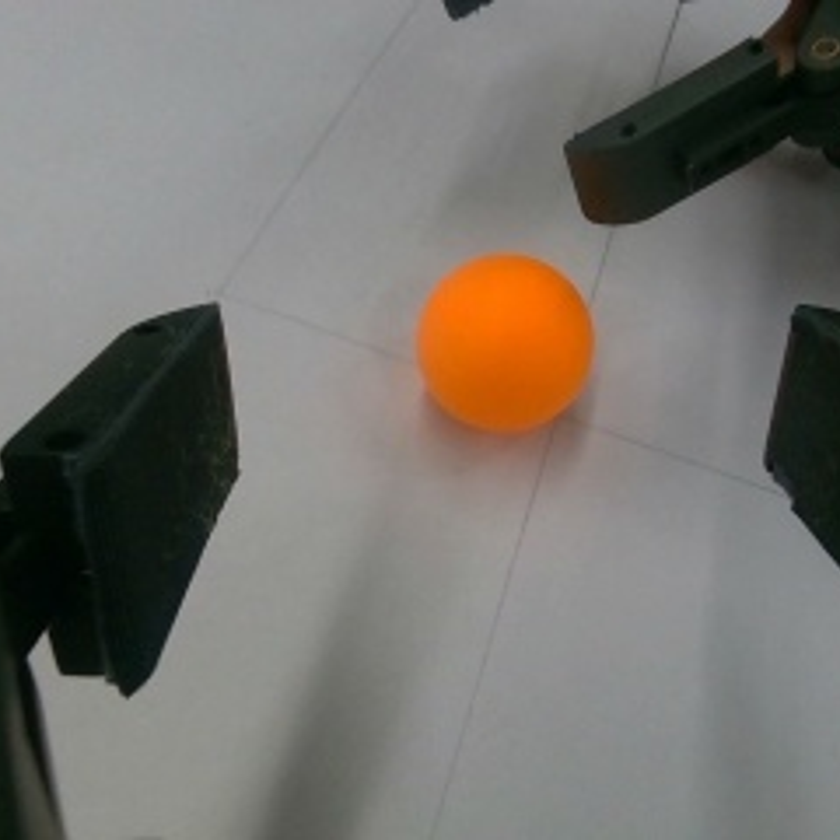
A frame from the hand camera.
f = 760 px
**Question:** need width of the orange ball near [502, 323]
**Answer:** I'd estimate 3.8 cm.

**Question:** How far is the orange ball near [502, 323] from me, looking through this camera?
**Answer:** Roughly 15.8 cm.

